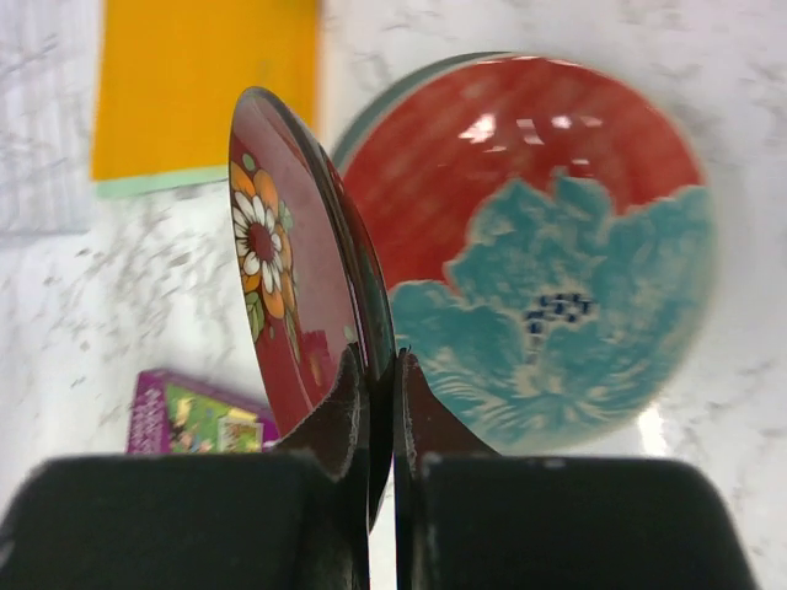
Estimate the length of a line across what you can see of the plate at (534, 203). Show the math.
Actual span ≈ 20.6 cm
Opposite edges: (482, 57), (608, 430)
Apparent span = √((608 - 482)² + (430 - 57)²) = 394 px
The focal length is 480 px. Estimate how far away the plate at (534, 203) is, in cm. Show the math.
Depth = focal length · actual span / apparent span = 480 · 20.6 / 394 = 25.1 cm
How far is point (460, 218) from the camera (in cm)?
28.4
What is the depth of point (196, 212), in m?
0.408
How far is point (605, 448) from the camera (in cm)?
28.1
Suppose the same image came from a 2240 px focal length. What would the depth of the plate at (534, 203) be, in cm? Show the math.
Depth = focal length · actual span / apparent span = 2240 · 20.6 / 394 = 117.1 cm
